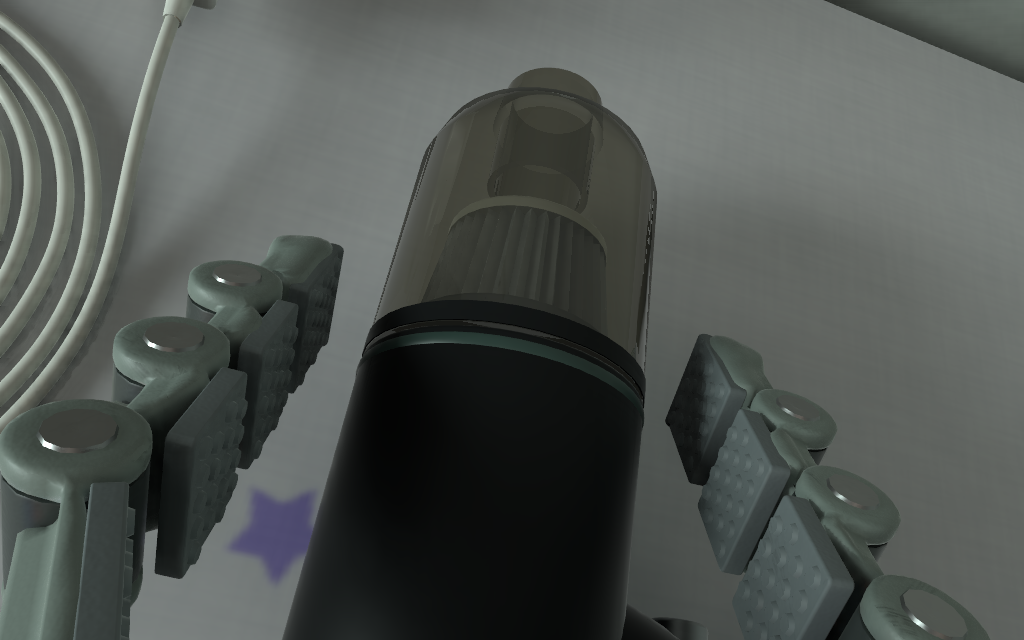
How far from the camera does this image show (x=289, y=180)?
194 mm

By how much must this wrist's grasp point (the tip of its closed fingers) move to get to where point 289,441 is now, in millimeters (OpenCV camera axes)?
(-48, 17, 19)

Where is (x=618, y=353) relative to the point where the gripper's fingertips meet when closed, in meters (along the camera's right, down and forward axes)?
(0.019, -0.004, -0.010)

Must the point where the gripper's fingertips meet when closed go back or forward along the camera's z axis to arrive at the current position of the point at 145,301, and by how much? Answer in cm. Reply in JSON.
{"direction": "forward", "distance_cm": 2.2}

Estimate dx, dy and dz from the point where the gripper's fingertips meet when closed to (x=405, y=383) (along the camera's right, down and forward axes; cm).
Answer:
(-1.8, 0.1, -1.9)

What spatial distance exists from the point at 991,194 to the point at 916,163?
3.2 centimetres

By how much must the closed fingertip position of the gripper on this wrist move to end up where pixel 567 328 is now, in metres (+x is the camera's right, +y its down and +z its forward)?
(0.010, -0.008, -0.016)

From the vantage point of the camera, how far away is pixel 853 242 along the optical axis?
0.810 feet

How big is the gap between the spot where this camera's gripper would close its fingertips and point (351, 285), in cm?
5.7

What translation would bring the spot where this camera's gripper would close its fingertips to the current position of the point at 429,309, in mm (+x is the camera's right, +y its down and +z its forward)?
(-14, -12, -13)

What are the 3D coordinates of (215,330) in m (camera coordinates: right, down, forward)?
(-0.043, 0.002, 0.112)

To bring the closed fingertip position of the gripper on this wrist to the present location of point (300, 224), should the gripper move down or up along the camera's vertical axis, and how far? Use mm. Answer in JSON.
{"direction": "up", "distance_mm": 33}

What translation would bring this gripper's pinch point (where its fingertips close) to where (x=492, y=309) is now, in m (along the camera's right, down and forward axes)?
(-0.003, -0.012, -0.017)

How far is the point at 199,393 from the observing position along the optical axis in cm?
10.1

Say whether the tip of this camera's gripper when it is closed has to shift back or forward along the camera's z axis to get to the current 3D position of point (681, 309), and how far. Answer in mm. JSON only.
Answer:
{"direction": "forward", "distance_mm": 66}

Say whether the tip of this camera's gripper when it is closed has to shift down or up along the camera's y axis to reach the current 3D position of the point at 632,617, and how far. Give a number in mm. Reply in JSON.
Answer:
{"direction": "down", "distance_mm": 42}

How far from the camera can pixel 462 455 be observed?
12.0 cm

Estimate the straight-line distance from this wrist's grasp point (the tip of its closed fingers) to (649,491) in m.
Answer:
0.06

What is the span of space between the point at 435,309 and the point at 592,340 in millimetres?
28
